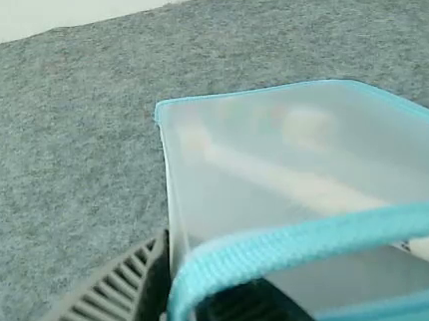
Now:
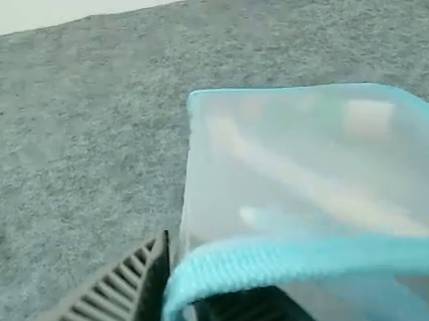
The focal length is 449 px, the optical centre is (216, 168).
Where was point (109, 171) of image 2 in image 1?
[74, 185]
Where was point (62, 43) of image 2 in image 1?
[25, 57]
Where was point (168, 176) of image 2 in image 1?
[133, 187]
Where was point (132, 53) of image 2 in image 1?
[96, 64]
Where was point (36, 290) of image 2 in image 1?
[1, 310]
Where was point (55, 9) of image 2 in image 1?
[17, 23]
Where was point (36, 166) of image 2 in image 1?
[0, 184]
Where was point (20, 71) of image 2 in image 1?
out of view
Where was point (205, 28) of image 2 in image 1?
[168, 37]
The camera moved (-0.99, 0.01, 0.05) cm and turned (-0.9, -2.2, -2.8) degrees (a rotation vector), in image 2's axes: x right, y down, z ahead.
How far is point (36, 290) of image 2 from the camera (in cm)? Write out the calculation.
Match in image 1: (1, 310)
Lens distortion: small
Without the rotation = (1, 310) rotated by (0.9, 2.2, 2.8) degrees = (16, 290)
Parallax in x = 16 - 36 = -20 px
Pixels from centre = 16 - 216 = -200 px
Depth = (focal length * move right - pixels from centre * move ahead) / parallax = (449 * (-0.99) - (-200) * 0.05) / (-20) = (-444.51 - (-10)) / (-20) = -434.51 / (-20) = 21.7 cm
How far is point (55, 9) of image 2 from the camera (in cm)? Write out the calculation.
Match in image 1: (17, 23)
Lens distortion: small
Without the rotation = (17, 23) rotated by (0.9, 2.2, 2.8) degrees = (44, 8)
Parallax in x = 44 - 55 = -11 px
Pixels from centre = 44 - 216 = -172 px
Depth = (focal length * move right - pixels from centre * move ahead) / parallax = (449 * (-0.99) - (-172) * 0.05) / (-11) = (-444.51 - (-8.6)) / (-11) = -435.91 / (-11) = 39.6 cm
